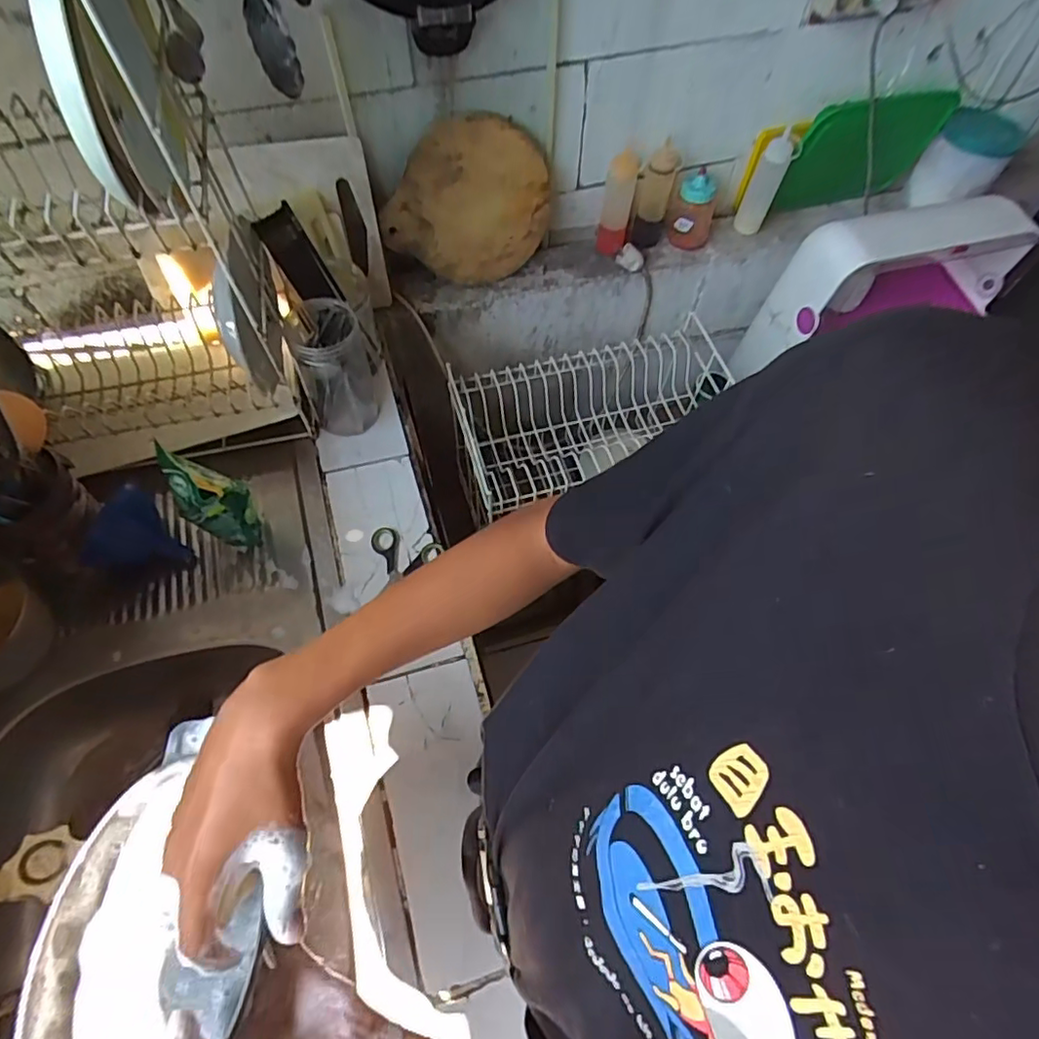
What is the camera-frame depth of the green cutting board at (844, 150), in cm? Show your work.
Opposite edges: (772, 208), (958, 94)
Physical span parallel to the image plane: about 39.0 cm
Span in the image = sqrt((958 - 772)^2 + (208 - 94)^2) = 218 px
Focal length: about 590 px
Depth = focal length * physical span / span in the image = 590 * 39.0 / 218 = 105.6 cm
